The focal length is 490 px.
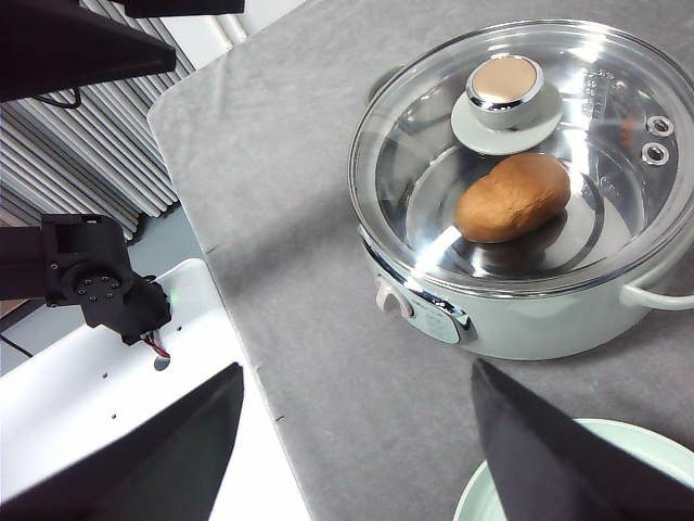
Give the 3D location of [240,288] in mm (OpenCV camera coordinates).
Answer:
(-126, 32, 532)

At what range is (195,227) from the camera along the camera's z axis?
1.953 feet

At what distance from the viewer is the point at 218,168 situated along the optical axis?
2.086 feet

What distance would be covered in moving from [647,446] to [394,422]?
0.185 m

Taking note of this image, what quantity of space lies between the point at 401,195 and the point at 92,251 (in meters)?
0.274

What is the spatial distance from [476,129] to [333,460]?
0.945 ft

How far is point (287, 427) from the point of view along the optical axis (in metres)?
0.440

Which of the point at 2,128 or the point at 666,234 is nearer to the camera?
the point at 666,234

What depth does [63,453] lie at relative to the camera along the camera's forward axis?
0.497 metres

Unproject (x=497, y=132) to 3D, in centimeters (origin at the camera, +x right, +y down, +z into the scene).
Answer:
(9.0, -8.0, 31.3)

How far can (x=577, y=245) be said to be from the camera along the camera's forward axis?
40.1 cm

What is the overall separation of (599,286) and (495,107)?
0.402ft

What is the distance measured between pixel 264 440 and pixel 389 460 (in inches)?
4.61

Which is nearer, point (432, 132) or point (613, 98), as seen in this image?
point (613, 98)

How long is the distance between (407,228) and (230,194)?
0.263 metres

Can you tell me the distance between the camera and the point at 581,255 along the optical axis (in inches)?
15.59

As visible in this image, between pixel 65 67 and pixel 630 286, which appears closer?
pixel 65 67

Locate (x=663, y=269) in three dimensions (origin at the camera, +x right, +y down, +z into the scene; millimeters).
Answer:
(183, 6, 294)

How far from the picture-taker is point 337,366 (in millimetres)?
454

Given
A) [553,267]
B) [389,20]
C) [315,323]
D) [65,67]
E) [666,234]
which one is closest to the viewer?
[65,67]

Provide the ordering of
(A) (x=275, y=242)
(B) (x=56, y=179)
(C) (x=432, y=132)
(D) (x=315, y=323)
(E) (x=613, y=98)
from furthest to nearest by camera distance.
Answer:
1. (B) (x=56, y=179)
2. (A) (x=275, y=242)
3. (D) (x=315, y=323)
4. (C) (x=432, y=132)
5. (E) (x=613, y=98)

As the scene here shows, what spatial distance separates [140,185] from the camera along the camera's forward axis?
1630 millimetres

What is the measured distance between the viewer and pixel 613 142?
383 mm
